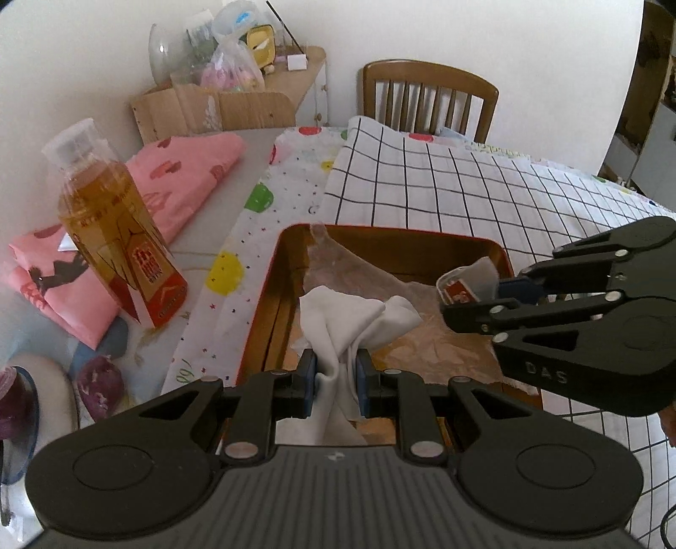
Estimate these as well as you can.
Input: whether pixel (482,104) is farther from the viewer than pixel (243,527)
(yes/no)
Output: yes
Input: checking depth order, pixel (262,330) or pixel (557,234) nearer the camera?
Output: pixel (262,330)
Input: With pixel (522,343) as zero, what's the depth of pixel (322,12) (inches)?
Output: around 26.4 inches
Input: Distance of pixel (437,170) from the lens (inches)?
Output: around 16.4 inches
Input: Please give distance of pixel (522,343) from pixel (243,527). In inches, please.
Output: around 4.5 inches
